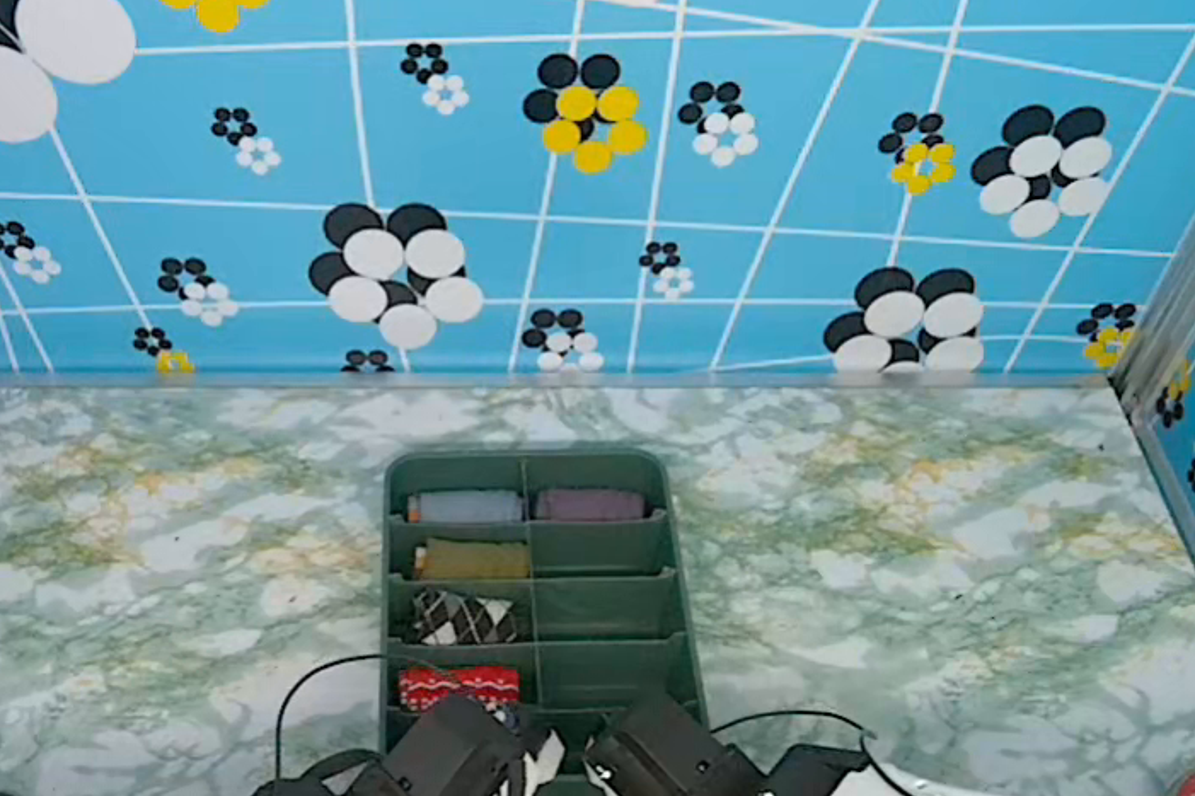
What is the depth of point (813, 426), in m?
1.191
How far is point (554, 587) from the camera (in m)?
0.998
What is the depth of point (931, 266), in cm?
116.1
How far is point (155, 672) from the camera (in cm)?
102.5
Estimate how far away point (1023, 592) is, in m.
1.070
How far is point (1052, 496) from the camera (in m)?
1.134
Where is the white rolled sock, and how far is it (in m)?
(452, 505), 1.053 m
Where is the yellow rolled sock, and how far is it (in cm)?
(445, 559), 101.0 cm
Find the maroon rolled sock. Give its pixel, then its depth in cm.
(558, 505), 105.4 cm
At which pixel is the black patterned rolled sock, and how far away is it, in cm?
(450, 619), 97.7 cm
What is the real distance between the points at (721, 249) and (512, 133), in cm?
23.6
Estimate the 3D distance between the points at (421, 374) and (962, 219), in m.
0.525
